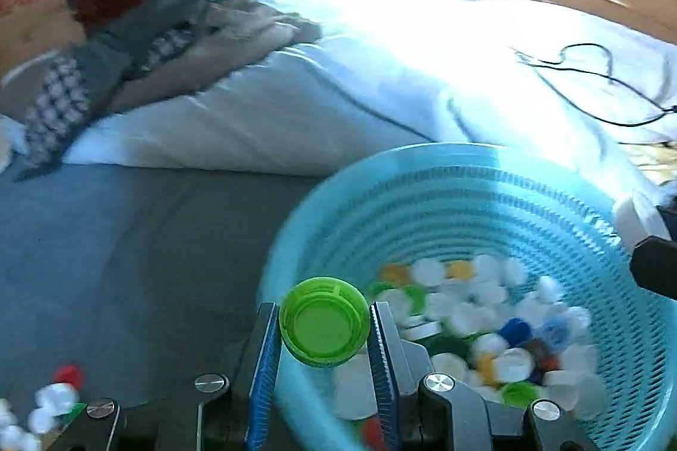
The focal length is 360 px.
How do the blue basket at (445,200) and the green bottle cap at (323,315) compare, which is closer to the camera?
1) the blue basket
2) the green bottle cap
2) the green bottle cap

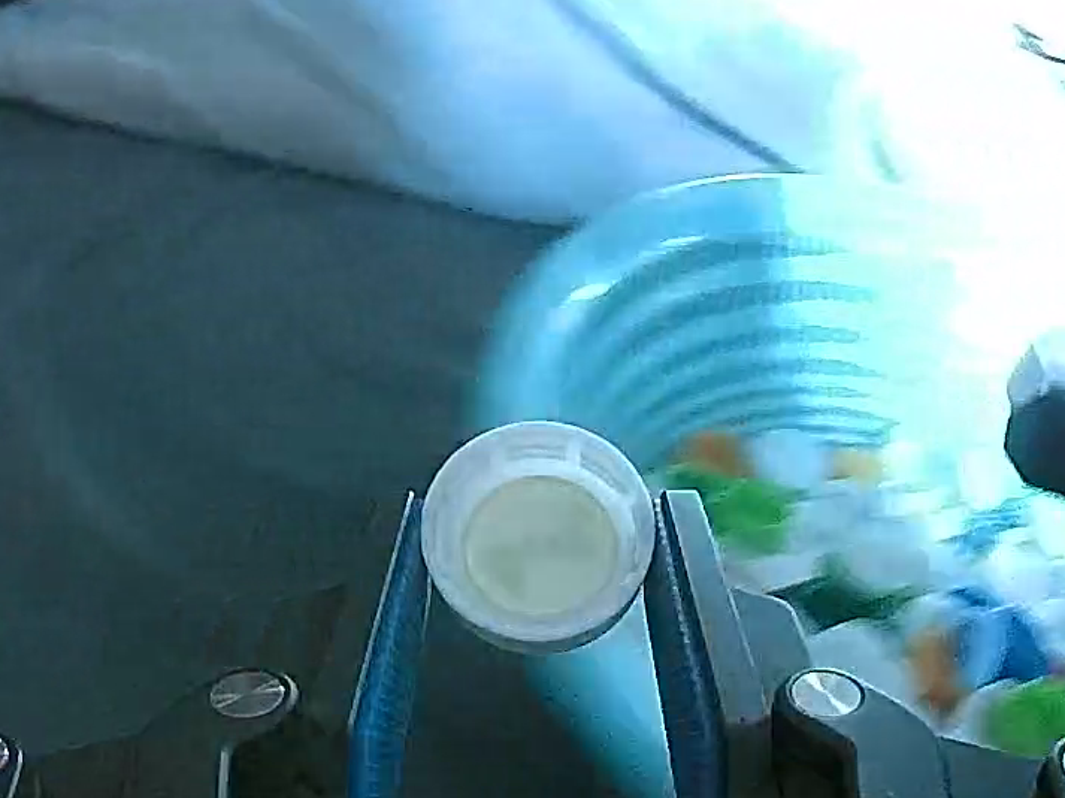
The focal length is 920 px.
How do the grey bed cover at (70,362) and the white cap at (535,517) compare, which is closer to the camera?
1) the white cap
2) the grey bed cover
1) the white cap

